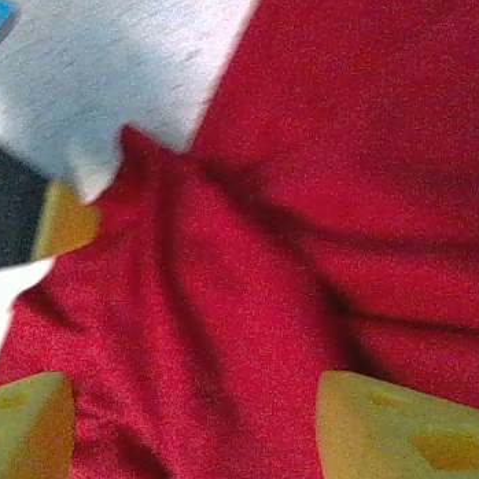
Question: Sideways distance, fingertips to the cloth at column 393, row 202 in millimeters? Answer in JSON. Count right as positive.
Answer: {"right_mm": 73}

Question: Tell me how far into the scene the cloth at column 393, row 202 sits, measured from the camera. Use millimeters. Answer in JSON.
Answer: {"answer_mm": 194}

